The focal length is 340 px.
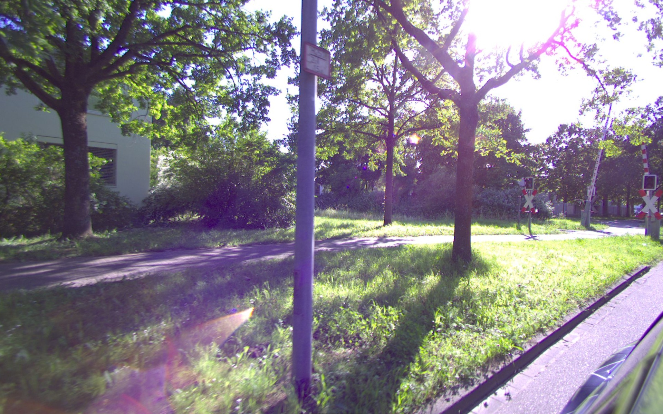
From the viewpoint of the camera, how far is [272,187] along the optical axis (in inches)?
646

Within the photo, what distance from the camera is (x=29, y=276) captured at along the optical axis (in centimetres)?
563

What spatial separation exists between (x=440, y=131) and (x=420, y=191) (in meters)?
18.7

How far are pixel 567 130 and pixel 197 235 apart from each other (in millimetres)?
53178

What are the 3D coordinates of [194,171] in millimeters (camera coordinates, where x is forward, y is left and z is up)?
(17501, 6767, 1559)

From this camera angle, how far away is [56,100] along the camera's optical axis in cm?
875

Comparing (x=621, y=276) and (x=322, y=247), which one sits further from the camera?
(x=322, y=247)

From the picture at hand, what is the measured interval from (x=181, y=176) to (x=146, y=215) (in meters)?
2.53

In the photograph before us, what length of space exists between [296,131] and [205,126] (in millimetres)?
4543

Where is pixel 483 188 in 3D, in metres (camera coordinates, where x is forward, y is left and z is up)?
(36.29, -16.55, 1.49)

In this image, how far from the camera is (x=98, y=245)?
8.08 metres

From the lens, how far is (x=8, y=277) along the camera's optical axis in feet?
18.2

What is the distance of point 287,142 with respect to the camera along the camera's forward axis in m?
16.6

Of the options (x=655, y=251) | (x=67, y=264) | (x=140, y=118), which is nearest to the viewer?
(x=67, y=264)

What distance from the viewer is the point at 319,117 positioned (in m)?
2.51

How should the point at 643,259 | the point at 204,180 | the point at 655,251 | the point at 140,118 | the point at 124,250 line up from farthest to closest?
the point at 140,118
the point at 204,180
the point at 655,251
the point at 643,259
the point at 124,250

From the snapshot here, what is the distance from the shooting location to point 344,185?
159 ft

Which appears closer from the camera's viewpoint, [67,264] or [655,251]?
[67,264]

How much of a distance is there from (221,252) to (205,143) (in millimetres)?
9897

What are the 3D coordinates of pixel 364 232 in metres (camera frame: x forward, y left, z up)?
(13.12, -1.43, -1.09)

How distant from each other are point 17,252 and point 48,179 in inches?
223

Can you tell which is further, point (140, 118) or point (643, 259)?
point (140, 118)

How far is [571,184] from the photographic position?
44.1 metres
